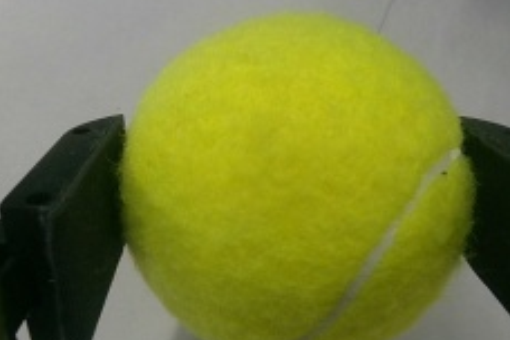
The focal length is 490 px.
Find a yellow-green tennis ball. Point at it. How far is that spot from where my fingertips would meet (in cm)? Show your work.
Where the fingertips would meet: pixel (278, 171), depth ≈ 10.8 cm
Yellow-green tennis ball: pixel (298, 189), depth ≈ 7.7 cm
Ahead = object depth − fingertip depth = 7.7 − 10.8 = -3.1 cm
Right of the fingertips ≈ 0.2 cm
Down from the fingertips ≈ 0.4 cm
Total distance = √(ahead² + right² + down²) = √((-3.1)² + 0.2² + 0.4²) = 3.1 cm
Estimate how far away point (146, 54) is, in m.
0.183
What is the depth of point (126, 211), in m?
0.095
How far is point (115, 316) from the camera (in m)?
0.146
